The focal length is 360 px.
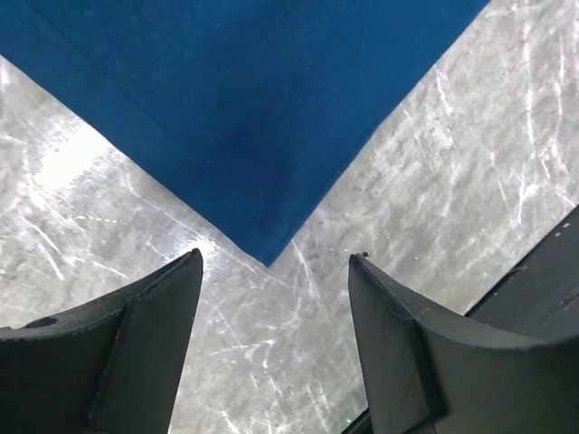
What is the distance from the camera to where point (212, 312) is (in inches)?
9.33

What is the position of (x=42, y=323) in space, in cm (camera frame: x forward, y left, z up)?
(7.5, 5.3, -2.2)

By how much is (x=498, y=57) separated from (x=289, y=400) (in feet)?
0.963

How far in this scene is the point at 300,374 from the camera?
0.273 meters

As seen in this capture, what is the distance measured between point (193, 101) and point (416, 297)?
0.518 ft

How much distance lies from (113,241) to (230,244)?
6.9cm

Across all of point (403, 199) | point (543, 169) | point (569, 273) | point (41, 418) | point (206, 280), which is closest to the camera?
point (41, 418)

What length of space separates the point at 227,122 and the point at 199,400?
197 millimetres

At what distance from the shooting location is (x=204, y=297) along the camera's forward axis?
0.233 meters

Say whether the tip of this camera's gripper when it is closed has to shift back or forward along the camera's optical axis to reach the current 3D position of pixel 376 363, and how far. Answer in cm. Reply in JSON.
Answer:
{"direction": "back", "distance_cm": 4.6}

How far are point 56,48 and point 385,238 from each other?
226 millimetres

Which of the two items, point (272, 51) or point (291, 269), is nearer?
point (272, 51)

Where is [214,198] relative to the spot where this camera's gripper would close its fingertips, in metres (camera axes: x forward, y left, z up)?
(0.065, 0.038, 0.030)

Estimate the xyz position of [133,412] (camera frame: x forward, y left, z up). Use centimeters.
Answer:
(8.7, 3.8, -4.8)

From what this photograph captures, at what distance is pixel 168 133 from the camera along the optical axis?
0.196 metres

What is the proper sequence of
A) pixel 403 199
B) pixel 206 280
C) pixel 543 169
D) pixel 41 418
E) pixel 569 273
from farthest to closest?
pixel 569 273, pixel 543 169, pixel 403 199, pixel 206 280, pixel 41 418

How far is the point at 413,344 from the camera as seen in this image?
72 millimetres

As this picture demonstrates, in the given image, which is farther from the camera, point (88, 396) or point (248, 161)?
point (248, 161)

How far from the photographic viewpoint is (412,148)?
0.242 meters

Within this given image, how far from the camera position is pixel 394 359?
3.35 inches

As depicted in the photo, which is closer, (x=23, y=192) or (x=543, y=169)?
(x=23, y=192)

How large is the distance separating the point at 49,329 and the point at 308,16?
0.197 meters

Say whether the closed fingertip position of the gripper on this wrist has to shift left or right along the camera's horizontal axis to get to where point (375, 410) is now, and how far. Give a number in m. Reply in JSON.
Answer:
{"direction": "right", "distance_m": 0.032}

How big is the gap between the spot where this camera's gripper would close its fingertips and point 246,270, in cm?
9.0

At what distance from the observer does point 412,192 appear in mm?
252

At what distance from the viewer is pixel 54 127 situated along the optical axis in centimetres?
18.2

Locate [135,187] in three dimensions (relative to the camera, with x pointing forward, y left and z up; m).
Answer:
(0.201, 0.087, 0.018)
